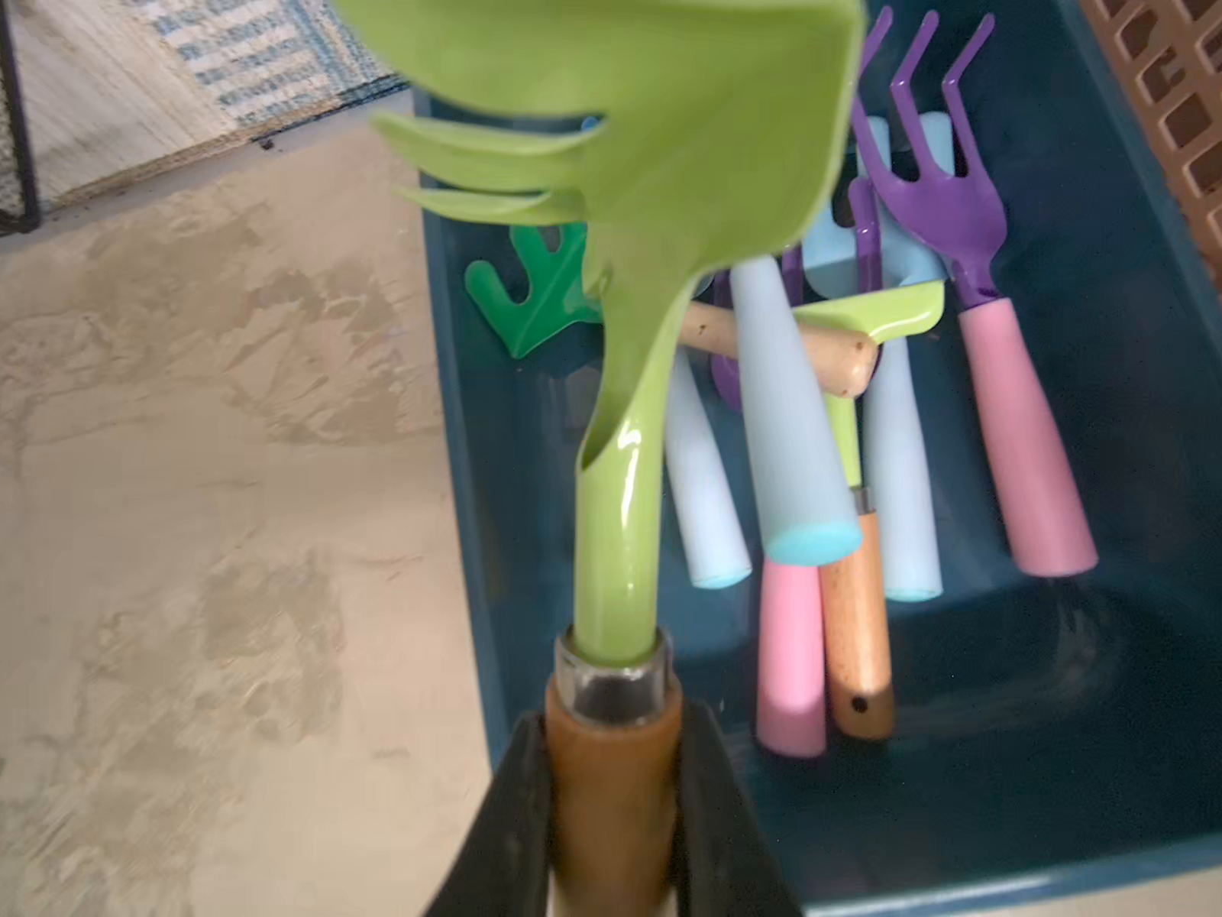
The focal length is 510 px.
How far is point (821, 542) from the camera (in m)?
0.141
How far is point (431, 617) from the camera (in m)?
0.238
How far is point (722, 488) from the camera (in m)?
0.209
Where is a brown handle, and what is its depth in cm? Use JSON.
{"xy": [851, 581], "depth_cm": 19.2}
